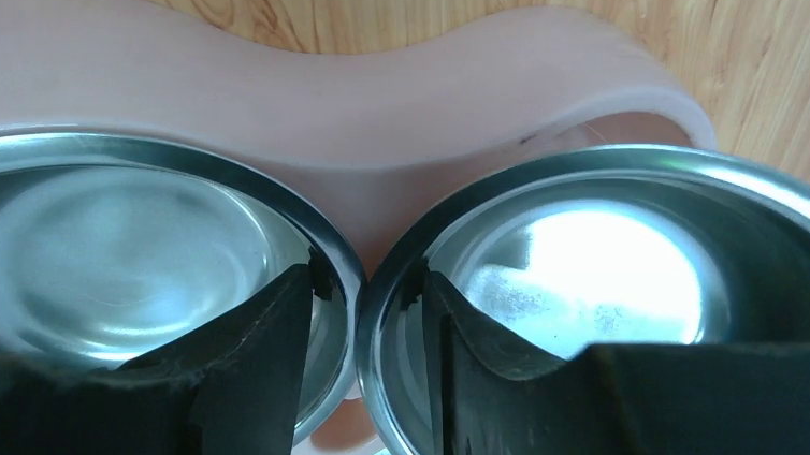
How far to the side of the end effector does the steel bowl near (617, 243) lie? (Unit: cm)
Right: 8.4 cm
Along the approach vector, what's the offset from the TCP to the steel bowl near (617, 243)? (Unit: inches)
0.5 in
